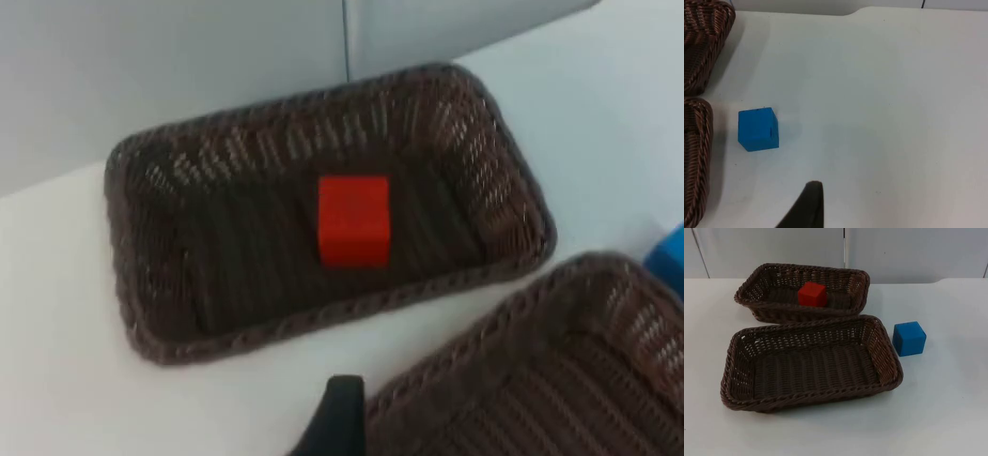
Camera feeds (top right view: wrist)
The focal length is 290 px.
From where the picture was taken, the blue cube at (758, 129) is about 17 in away.
